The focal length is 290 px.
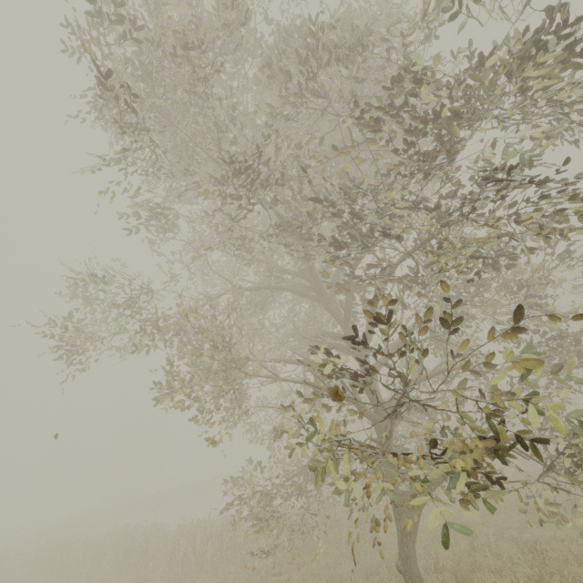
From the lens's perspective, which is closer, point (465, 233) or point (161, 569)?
point (465, 233)

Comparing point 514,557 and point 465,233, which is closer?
point 465,233

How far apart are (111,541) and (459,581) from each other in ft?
71.8

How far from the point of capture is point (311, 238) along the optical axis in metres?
5.96

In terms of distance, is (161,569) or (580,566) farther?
(161,569)

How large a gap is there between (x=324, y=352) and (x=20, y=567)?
97.2 ft

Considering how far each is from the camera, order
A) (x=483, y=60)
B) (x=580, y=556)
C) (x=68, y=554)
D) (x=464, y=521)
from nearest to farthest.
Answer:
1. (x=483, y=60)
2. (x=580, y=556)
3. (x=464, y=521)
4. (x=68, y=554)

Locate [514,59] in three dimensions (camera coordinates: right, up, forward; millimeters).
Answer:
(2701, 2812, 3535)

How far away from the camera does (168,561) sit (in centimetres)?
1285

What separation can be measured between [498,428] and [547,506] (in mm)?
5020

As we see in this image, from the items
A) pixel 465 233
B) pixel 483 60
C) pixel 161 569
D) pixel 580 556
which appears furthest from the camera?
pixel 161 569

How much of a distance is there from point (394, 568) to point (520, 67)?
1228cm

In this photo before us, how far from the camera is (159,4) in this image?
568 cm

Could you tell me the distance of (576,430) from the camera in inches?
90.9

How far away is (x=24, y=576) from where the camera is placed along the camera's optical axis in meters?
19.0

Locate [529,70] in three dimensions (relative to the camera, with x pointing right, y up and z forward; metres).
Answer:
(2.78, 2.57, 3.40)

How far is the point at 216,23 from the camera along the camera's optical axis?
285 inches

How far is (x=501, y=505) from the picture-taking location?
11.5m

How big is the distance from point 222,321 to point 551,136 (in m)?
6.76

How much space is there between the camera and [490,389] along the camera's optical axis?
3049mm

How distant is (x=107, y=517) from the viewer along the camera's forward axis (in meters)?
33.6

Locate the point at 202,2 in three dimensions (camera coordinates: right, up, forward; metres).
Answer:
(-2.14, 6.96, 7.01)
